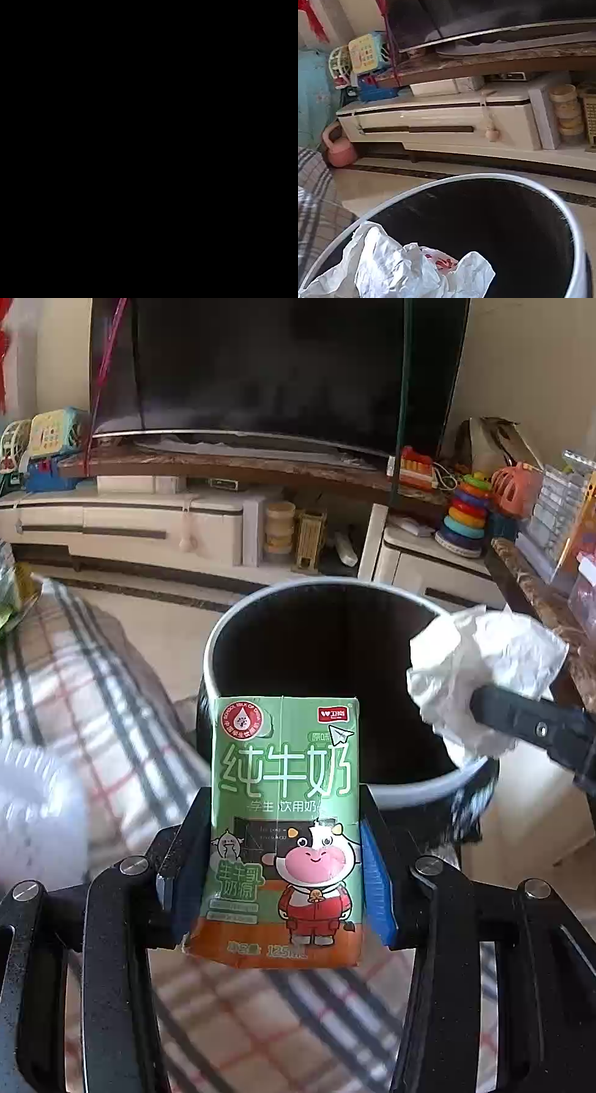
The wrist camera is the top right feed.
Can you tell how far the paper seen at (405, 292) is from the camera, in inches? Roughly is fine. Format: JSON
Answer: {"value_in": 4}
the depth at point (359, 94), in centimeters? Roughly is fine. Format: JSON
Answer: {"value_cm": 171}
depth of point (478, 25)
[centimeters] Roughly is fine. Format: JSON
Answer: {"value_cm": 123}
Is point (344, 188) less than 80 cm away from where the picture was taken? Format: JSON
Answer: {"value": false}
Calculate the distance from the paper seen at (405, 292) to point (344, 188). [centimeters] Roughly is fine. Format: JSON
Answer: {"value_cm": 157}
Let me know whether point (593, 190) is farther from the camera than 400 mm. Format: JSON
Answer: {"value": true}
